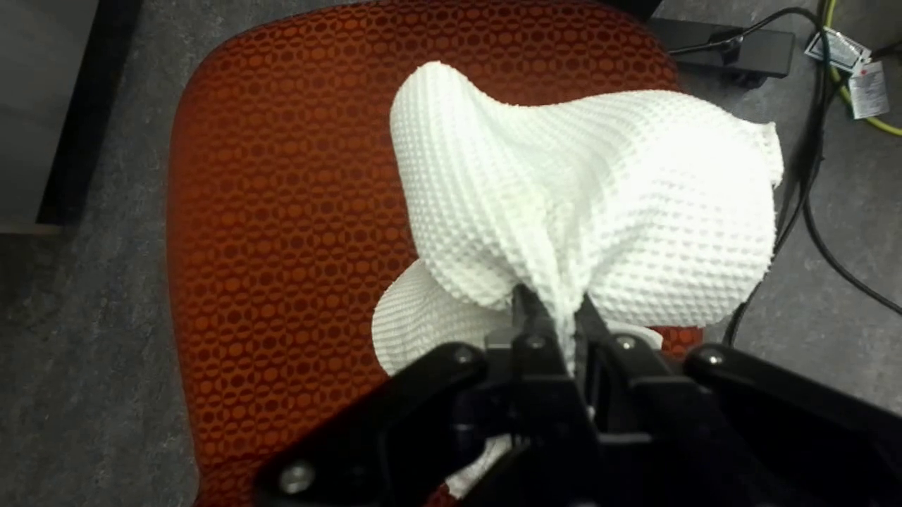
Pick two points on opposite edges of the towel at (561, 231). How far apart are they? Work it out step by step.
True size ~ 11.6 cm
Edge pixels: (409, 218), (773, 249)
Size in pixels = sqrt((773 - 409)**2 + (249 - 218)**2) = 365 px
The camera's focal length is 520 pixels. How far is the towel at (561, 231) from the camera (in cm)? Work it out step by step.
Depth = focal length * true size / size in pixels = 520 * 11.6 / 365 = 16.5 cm
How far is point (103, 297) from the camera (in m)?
1.038
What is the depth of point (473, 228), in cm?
16.0
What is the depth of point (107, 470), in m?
1.053
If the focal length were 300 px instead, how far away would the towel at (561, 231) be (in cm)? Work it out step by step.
Depth = focal length * true size / size in pixels = 300 * 11.6 / 365 = 9.5 cm
